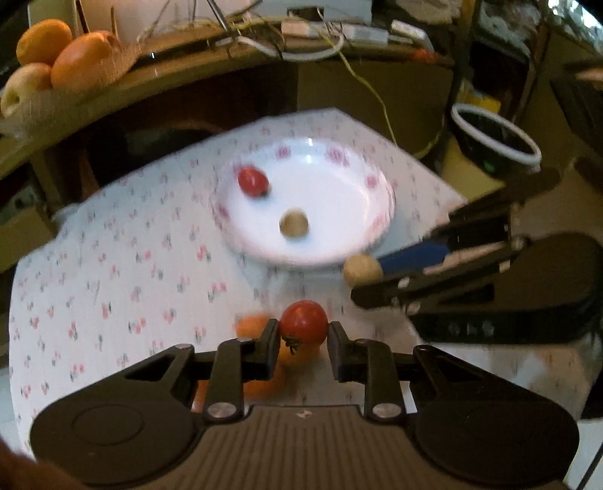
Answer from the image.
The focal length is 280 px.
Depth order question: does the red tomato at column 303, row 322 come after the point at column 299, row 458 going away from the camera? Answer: Yes.
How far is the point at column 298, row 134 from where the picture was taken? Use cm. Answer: 37.1 centimetres from the camera.
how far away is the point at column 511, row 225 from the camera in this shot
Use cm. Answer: Around 11.1 centimetres.
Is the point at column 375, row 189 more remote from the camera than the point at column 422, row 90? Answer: No.
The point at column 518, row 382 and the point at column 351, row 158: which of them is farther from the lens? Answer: It would be the point at column 351, row 158.
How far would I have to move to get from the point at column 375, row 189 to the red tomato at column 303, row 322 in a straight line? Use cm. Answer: roughly 18.8 centimetres
